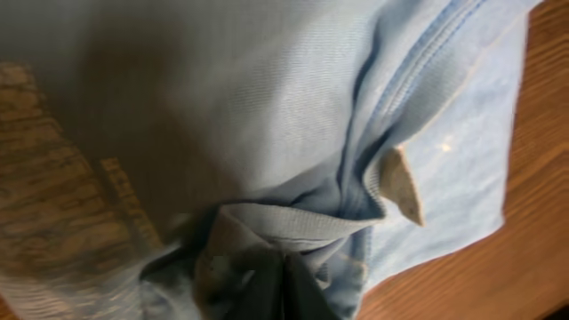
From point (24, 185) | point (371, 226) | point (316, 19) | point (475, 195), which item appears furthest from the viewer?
point (475, 195)

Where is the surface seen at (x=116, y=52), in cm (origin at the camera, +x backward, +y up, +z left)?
(-7.2, 2.7, 4.2)

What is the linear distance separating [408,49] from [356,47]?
0.019 metres

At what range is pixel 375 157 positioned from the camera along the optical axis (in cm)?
11.6

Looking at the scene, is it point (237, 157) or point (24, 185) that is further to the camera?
point (237, 157)

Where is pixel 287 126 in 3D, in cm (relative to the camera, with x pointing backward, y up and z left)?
(-9.9, 1.2, -0.1)

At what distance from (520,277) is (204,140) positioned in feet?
0.955

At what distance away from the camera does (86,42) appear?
0.226ft

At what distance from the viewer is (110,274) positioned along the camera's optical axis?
85 millimetres

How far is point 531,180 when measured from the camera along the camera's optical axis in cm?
19.5

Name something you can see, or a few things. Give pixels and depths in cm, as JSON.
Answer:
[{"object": "shirt", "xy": [266, 106], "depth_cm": 9.2}]

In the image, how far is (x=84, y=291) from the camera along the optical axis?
0.275 feet

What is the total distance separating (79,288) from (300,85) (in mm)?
90

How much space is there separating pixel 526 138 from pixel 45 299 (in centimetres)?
24.5

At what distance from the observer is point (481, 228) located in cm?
17.7

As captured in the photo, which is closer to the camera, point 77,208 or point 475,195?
point 77,208

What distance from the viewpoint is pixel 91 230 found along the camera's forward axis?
0.077 metres

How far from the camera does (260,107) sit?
9.1cm
